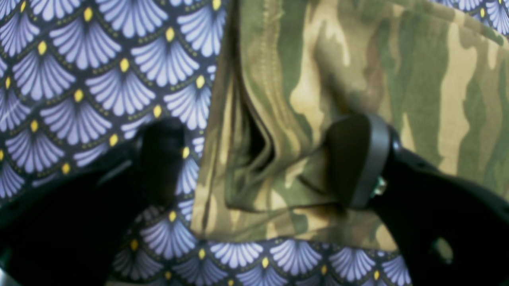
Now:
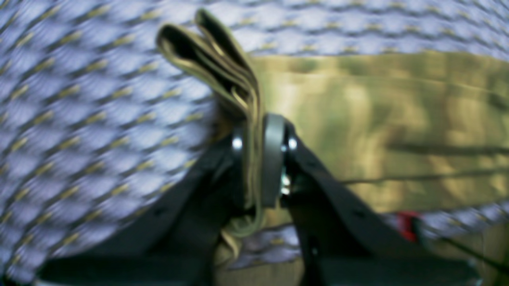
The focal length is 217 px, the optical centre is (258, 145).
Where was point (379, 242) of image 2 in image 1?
on the gripper
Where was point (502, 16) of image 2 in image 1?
out of view
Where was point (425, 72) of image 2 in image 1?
out of view
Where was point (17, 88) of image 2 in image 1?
out of view
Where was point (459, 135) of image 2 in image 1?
out of view
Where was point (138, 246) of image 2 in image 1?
on the gripper
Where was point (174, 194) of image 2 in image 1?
on the gripper
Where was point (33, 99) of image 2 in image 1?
out of view
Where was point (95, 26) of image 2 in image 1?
out of view
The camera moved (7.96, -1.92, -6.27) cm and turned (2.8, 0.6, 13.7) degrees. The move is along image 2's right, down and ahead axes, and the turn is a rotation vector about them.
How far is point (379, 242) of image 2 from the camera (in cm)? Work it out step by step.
Same point in image 1: it moves with the camera, so can't triangulate
Estimated depth ≈ 5.3 cm
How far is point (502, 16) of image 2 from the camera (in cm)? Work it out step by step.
Same point in image 1: out of view, so can't triangulate
Estimated depth ≈ 21.2 cm
